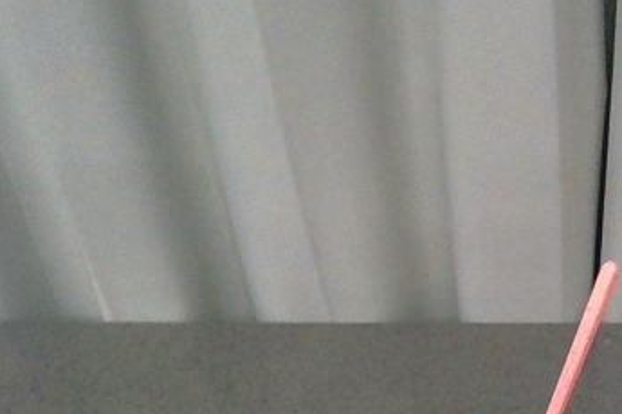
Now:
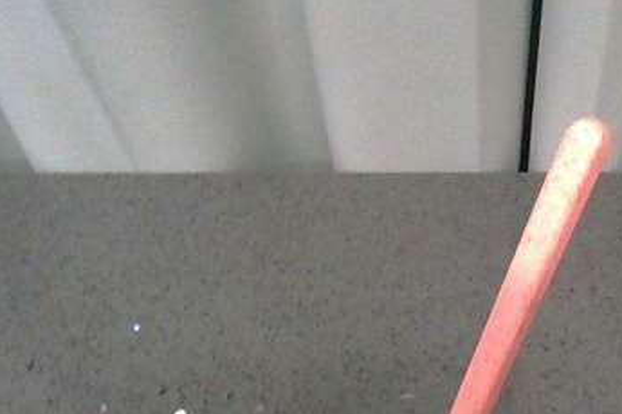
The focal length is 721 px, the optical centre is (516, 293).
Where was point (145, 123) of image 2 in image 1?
[341, 289]
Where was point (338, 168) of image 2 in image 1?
[464, 320]
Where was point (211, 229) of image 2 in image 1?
[383, 357]
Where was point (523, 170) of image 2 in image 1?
hidden
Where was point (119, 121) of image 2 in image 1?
[326, 287]
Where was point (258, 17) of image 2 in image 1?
[420, 221]
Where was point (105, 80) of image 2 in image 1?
[323, 261]
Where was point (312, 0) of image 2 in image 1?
[457, 212]
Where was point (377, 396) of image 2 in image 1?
out of view
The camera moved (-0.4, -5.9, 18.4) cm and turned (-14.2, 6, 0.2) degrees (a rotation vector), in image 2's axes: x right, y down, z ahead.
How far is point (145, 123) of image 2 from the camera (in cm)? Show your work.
Same point in image 1: (341, 289)
Lens distortion: small
Without the rotation = (341, 289) rotated by (14.2, -6, -0.2) degrees = (251, 104)
Disparity in x = 251 - 145 = 106 px
Pixels from centre = 251 - 516 = -265 px
Depth = (focal length × move right - pixels from centre × move ahead) / disparity = (721 × (-0.4) - (-265) × 18.4) / 106 = (-288.4 - (-4876)) / 106 = 4587.6 / 106 = 43.3 cm
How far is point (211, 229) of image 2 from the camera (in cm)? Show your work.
Same point in image 1: (383, 357)
Lens distortion: small
Without the rotation = (383, 357) rotated by (14.2, -6, -0.2) degrees = (301, 177)
Disparity in x = 301 - 211 = 90 px
Pixels from centre = 301 - 516 = -215 px
Depth = (focal length × move right - pixels from centre × move ahead) / disparity = (721 × (-0.4) - (-215) × 18.4) / 90 = (-288.4 - (-3956)) / 90 = 3667.6 / 90 = 40.8 cm
